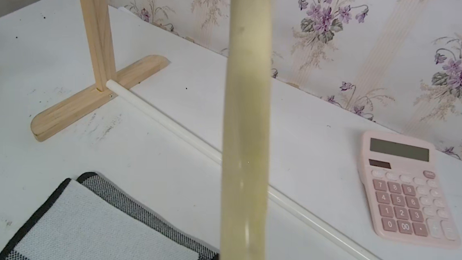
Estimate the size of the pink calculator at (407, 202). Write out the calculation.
True span: about 14.9 cm
Opposite edges: (389, 133), (419, 244)
Span in pixels = sqrt((419 - 389)^2 + (244 - 133)^2) = 115 px
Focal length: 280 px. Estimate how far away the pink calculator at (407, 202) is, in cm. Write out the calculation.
Distance from the camera = focal length * true span / span in pixels = 280 * 14.9 / 115 = 36.3 cm
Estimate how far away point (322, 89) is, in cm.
54.0
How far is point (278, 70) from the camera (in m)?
0.55
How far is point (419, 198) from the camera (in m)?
0.38
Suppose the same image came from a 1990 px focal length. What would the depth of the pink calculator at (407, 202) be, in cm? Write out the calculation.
Distance from the camera = focal length * true span / span in pixels = 1990 * 14.9 / 115 = 257.8 cm
